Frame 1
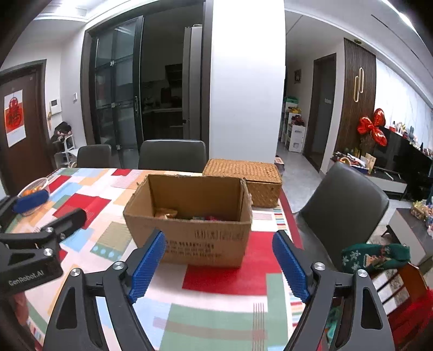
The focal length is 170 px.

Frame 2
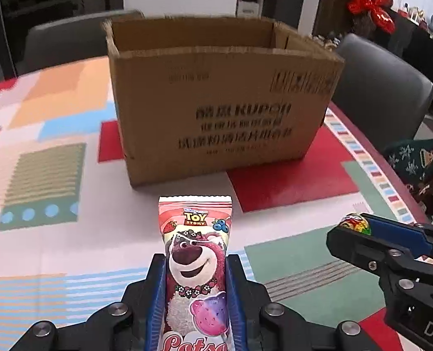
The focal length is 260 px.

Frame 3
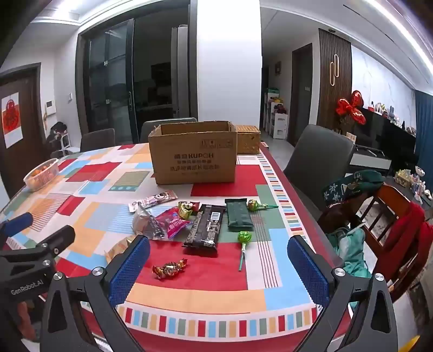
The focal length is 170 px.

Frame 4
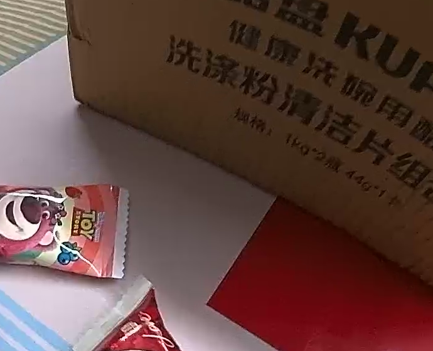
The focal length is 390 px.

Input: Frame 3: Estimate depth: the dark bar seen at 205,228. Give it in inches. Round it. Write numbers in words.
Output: Twelve inches
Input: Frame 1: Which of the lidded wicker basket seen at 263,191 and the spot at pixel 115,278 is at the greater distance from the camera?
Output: The lidded wicker basket seen at 263,191
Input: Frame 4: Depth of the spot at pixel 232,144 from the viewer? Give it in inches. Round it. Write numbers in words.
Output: Six inches
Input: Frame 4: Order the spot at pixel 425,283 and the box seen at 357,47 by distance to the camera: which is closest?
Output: The box seen at 357,47
